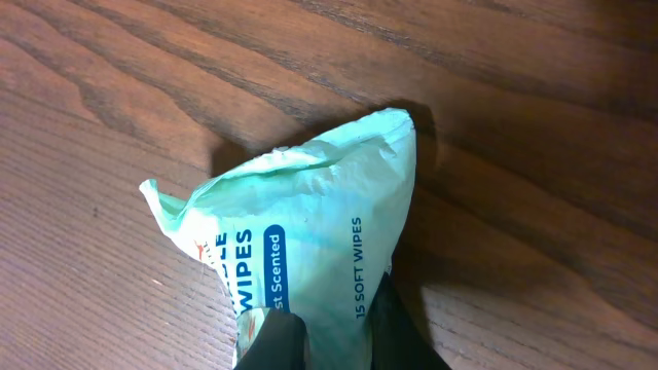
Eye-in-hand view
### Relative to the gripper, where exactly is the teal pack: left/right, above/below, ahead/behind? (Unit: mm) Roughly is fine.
left: 8 mm / up: 29 mm / back: 2 mm

